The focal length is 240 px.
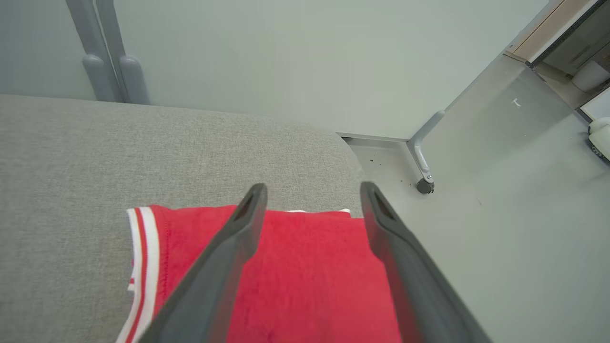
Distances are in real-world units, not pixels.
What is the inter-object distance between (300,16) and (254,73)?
0.567ft

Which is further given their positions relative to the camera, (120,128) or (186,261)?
(120,128)

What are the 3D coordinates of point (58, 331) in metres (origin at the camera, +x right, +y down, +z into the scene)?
(-0.168, 0.110, 0.148)

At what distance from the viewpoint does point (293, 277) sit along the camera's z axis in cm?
18.7

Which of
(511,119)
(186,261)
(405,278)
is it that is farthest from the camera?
(511,119)

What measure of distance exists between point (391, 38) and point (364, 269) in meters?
0.601

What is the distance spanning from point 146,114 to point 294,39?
1.264 feet

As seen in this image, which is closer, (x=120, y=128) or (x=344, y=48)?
(x=120, y=128)

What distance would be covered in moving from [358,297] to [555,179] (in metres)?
1.875

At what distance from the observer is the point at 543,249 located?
0.959 metres

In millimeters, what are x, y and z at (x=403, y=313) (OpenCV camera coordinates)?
(27, 39, 63)

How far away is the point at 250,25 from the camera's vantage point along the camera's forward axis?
497 mm

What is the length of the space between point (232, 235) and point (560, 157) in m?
2.351

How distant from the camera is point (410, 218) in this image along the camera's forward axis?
842mm

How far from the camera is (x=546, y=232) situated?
103.4 cm

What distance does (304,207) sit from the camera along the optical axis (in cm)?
28.0

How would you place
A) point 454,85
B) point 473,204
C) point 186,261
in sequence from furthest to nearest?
1. point 473,204
2. point 454,85
3. point 186,261

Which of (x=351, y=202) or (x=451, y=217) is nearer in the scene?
(x=351, y=202)

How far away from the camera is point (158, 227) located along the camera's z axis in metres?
0.164

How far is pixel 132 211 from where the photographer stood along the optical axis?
16.5 centimetres

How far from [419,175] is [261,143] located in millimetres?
867

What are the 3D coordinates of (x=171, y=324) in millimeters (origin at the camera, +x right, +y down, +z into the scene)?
(-31, 36, 54)

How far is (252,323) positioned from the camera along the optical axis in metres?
0.161
